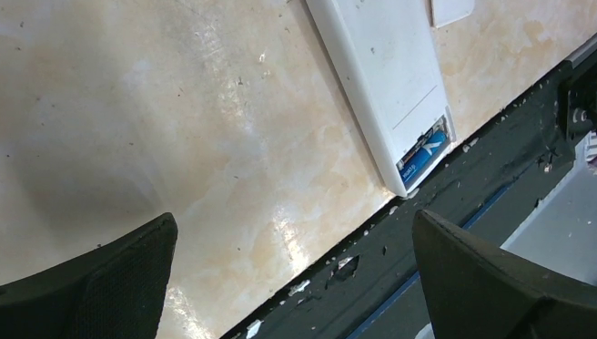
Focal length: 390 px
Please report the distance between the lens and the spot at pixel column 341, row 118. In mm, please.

199 mm, roughly.

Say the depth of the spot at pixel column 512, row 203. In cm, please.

Looks like 32.8 cm.

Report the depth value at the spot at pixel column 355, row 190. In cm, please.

Close to 22.0 cm.

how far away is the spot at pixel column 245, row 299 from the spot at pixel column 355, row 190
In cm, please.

It's about 8.2 cm.

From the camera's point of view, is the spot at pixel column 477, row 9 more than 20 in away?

No.

